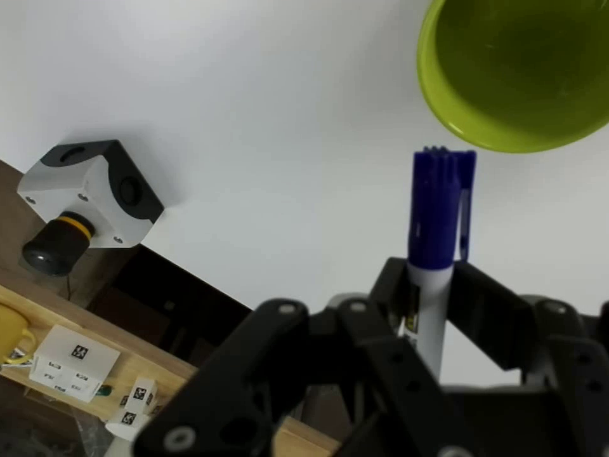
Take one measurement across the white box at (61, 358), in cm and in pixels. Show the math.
Physical size ≈ 12.6 cm
Edges: (37, 348), (105, 378)
Size in pixels = √((105 − 37)² + (378 − 348)²) = 74 px
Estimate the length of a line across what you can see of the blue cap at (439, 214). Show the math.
Physical size ≈ 3.8 cm
Edges: (435, 269), (445, 149)
Size in pixels = √((445 − 435)² + (269 − 149)²) = 120 px
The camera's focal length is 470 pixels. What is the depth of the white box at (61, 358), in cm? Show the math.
Distance = focal length × physical size / size in pixels = 470 × 12.6 / 74 = 80.0 cm
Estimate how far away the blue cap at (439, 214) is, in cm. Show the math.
Distance = focal length × physical size / size in pixels = 470 × 3.8 / 120 = 14.9 cm
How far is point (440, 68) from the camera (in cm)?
20.6
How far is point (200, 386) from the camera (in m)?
0.093
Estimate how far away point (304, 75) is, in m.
0.310
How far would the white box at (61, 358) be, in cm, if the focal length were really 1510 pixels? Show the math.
Distance = focal length × physical size / size in pixels = 1510 × 12.6 / 74 = 257.1 cm
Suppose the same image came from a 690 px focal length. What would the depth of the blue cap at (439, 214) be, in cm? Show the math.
Distance = focal length × physical size / size in pixels = 690 × 3.8 / 120 = 21.9 cm
